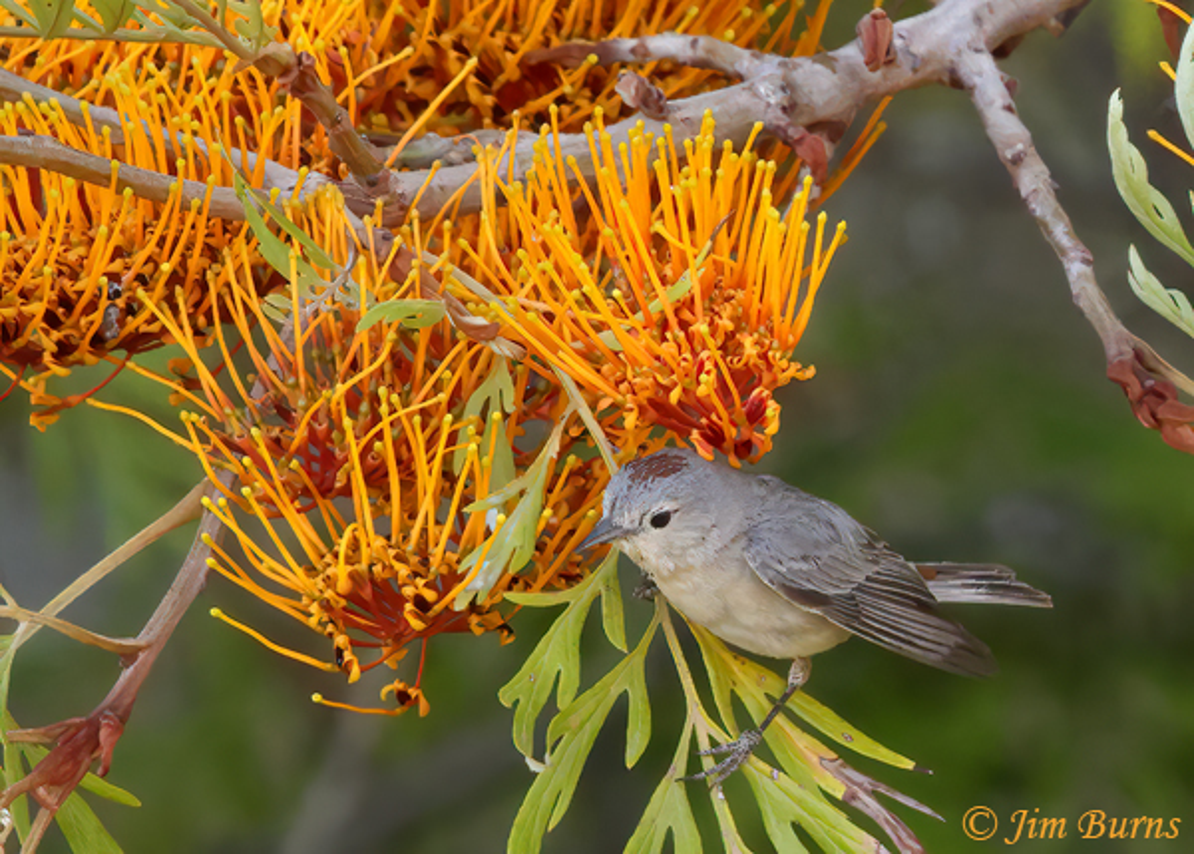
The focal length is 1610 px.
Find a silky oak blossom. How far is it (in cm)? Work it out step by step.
Location: (377, 462)
Edge pixels: (178, 295), (536, 590)
Span in pixels = √((536 - 178)² + (590 - 295)²) = 464 px
Actual span ≈ 9.2 cm
Distance from the camera = focal length · actual span / span in pixels = 1610 · 9.2 / 464 = 31.9 cm
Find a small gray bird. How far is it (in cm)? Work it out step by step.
Location: (791, 572)
Edge pixels: (603, 508), (994, 659)
Span in pixels = √((994 - 603)² + (659 - 508)²) = 419 px
Actual span ≈ 8.4 cm
Distance from the camera = focal length · actual span / span in pixels = 1610 · 8.4 / 419 = 32.3 cm
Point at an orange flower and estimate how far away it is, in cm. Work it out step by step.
Location: (661, 287)
Edge pixels: (490, 196), (808, 367)
Span in pixels = √((808 - 490)² + (367 - 196)²) = 361 px
Actual span ≈ 7.0 cm
Distance from the camera = focal length · actual span / span in pixels = 1610 · 7.0 / 361 = 31.2 cm
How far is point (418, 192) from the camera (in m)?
0.334
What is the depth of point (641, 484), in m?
0.312
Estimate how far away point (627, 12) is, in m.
0.374
